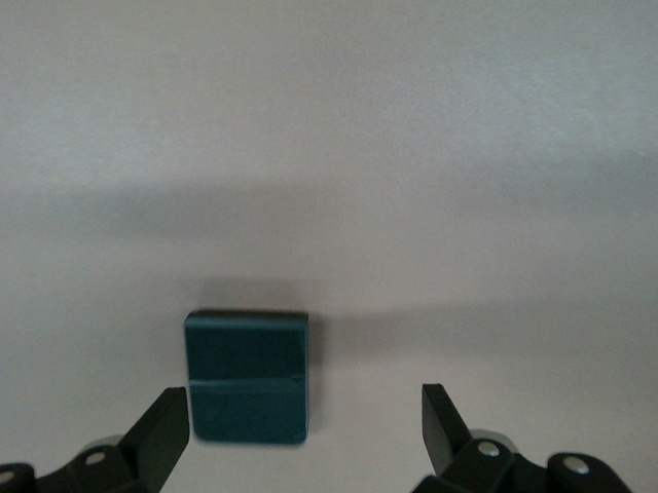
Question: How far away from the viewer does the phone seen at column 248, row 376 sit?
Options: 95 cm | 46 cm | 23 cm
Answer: 23 cm

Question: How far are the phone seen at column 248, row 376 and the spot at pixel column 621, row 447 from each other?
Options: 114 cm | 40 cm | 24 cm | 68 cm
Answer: 24 cm

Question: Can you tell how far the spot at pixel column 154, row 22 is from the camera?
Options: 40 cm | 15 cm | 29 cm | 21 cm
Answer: 21 cm

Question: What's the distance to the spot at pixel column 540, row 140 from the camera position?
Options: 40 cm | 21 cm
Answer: 21 cm

